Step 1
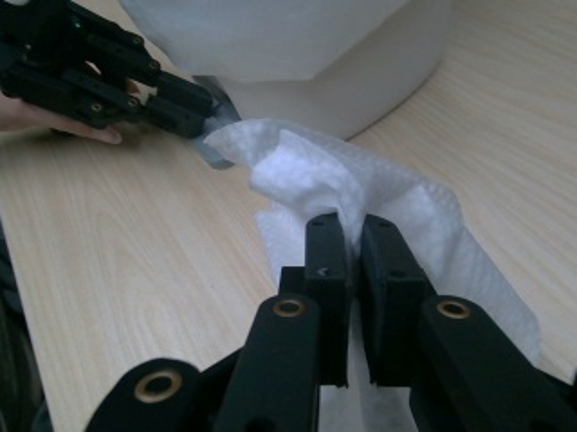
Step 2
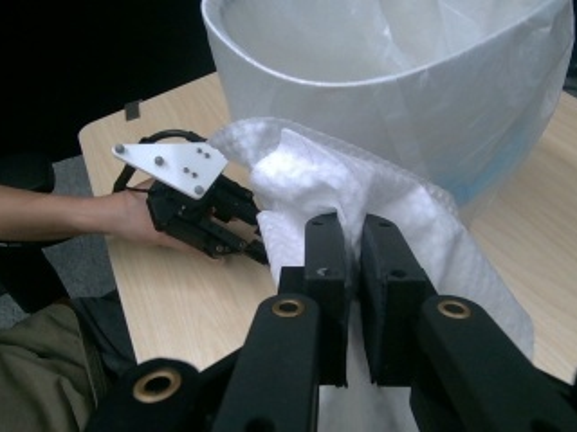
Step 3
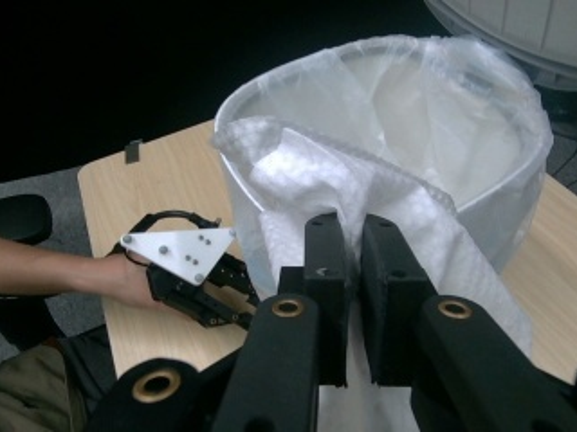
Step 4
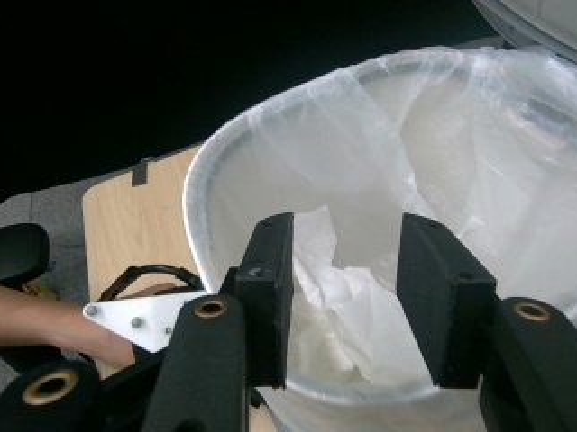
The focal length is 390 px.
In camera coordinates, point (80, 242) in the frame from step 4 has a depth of 141.3 centimeters.
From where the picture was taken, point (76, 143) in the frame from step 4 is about 125.3 centimeters away.
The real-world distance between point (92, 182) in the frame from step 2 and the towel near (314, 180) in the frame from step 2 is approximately 48.8 centimeters.
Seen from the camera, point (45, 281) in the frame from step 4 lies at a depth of 132.8 centimeters.
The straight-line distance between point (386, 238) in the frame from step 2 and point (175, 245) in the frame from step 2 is 31.5 centimeters.
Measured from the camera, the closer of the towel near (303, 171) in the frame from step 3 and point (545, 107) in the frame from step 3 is the towel near (303, 171) in the frame from step 3.
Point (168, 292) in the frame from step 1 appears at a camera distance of 24.3 centimeters.
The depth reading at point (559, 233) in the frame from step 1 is 20.6 centimeters.
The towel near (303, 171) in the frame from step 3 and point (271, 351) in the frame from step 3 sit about 7.7 centimeters from each other.
